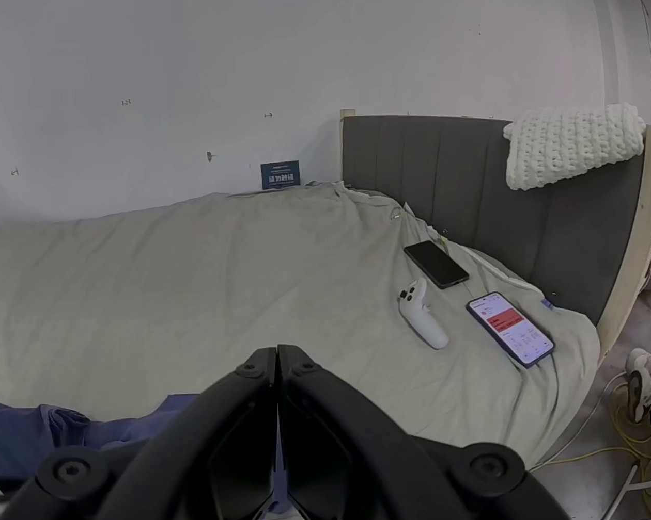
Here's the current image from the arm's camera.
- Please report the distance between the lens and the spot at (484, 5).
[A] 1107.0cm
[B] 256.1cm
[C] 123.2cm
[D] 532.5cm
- C
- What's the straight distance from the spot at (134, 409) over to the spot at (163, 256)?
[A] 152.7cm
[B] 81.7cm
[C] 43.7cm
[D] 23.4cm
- C
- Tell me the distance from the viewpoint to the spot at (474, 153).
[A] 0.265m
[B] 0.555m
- B
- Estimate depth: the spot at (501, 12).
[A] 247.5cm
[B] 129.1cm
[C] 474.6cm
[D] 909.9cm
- B
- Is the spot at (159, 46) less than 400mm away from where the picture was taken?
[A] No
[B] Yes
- A
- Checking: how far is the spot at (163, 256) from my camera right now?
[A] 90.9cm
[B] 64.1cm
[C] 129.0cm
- B
